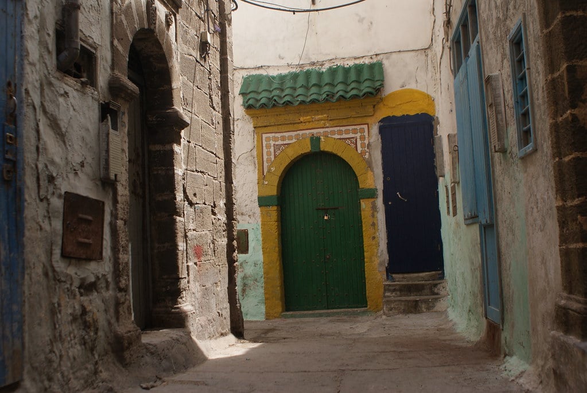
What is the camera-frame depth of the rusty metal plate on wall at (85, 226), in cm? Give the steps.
Opposite edges: (84, 195), (81, 259)
Actual span parallel to the image plane ≈ 38.0 cm
Apparent span = √((84 - 81)² + (259 - 195)²) = 64 px
Focal length ≈ 610 px
Depth = focal length · actual span / apparent span = 610 · 38.0 / 64 = 362.2 cm
